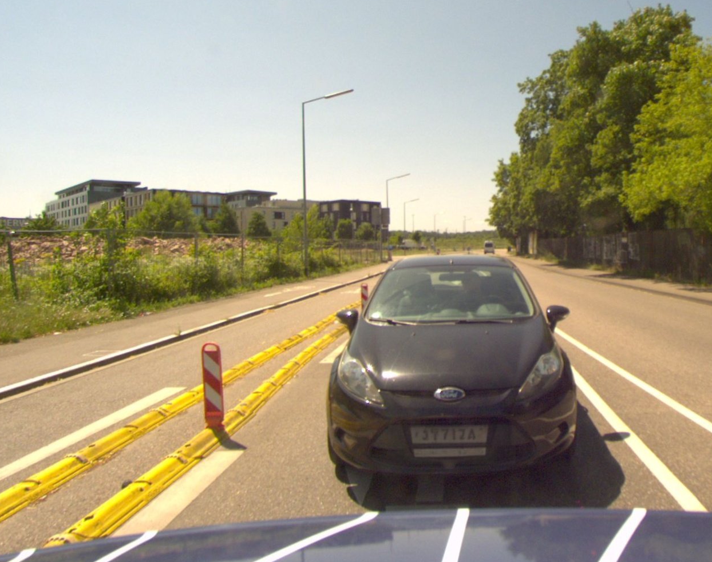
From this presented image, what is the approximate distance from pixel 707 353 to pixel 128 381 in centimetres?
825

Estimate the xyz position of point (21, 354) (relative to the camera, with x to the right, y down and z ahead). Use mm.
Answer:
(-5041, 1112, 9631)

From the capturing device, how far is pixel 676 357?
22.9 ft

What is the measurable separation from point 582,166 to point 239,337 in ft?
69.0

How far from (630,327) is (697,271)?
10.1 m

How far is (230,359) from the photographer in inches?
342

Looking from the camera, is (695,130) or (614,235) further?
(614,235)

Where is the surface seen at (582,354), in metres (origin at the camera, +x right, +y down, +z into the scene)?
(3.50, 1.13, 7.48)

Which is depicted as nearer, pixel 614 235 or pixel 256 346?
pixel 256 346

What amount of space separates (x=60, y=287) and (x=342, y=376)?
1178 cm

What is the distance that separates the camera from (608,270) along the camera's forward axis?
2502 cm

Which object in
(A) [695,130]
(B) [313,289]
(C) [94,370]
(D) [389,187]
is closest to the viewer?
(C) [94,370]

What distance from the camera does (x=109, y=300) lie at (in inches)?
521

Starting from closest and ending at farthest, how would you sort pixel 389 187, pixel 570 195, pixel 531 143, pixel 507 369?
pixel 507 369
pixel 570 195
pixel 531 143
pixel 389 187

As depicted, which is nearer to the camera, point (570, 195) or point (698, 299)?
point (698, 299)

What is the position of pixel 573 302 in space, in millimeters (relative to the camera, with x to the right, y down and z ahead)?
(6446, 638, 14266)

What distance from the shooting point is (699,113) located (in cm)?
1260

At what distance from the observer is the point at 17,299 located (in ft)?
48.4

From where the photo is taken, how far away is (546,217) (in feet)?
105

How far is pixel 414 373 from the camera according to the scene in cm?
321

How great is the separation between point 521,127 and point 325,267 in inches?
633

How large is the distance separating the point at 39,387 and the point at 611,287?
58.4ft

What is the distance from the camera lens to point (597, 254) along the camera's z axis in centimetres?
2828
